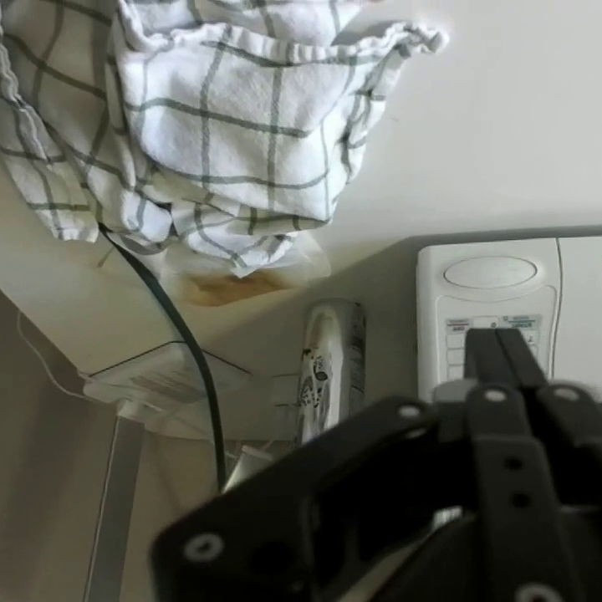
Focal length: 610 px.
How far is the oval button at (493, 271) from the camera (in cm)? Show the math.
Actual span ≈ 6.5 cm
Endpoints: (444, 275), (536, 269)
Apparent span = √((536 - 444)² + (275 - 269)²) = 92 px
Distance = focal length × actual span / apparent span = 610 × 6.5 / 92 = 43.1 cm
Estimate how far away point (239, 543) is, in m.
0.086
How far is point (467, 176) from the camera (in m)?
0.416
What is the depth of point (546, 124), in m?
0.376
